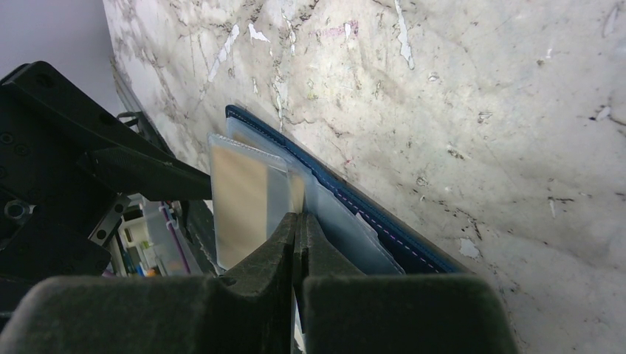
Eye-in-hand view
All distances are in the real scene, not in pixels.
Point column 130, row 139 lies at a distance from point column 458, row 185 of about 6.8 inches.
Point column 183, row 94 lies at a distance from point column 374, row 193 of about 8.7 inches.
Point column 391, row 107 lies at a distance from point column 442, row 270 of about 2.0 inches.
